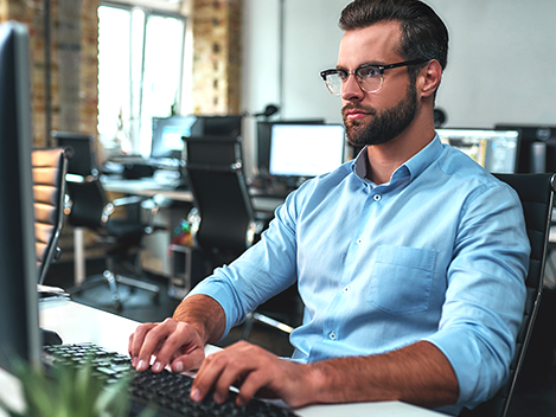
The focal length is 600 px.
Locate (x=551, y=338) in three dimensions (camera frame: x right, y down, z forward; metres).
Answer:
(1.24, 0.59, 2.73)

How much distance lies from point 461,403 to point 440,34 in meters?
0.74

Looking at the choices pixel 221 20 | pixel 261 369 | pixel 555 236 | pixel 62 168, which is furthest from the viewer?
pixel 221 20

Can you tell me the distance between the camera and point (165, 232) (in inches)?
184

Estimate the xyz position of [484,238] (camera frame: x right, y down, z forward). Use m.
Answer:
(0.35, 0.05, 1.03)

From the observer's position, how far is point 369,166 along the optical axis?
1311mm

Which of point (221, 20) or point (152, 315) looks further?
point (221, 20)

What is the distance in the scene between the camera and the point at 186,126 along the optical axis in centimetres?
461

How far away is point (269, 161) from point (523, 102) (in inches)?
89.3

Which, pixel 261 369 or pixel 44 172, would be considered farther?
pixel 44 172

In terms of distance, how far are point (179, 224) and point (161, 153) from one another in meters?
0.70

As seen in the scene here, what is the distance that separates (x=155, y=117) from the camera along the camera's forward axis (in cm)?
494

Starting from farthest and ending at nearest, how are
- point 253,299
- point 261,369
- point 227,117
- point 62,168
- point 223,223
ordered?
point 227,117, point 223,223, point 62,168, point 253,299, point 261,369

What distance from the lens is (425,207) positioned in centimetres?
114

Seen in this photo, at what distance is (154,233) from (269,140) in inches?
49.6

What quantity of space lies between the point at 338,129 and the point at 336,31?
255 cm

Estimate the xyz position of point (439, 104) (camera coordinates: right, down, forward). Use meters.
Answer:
(1.43, -0.92, 5.32)

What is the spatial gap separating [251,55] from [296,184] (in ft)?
9.60

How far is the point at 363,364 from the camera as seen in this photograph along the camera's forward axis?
835mm

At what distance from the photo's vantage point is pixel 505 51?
500cm

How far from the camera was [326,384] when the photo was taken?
789mm

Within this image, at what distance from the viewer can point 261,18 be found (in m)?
6.52

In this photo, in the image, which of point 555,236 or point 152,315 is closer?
point 555,236
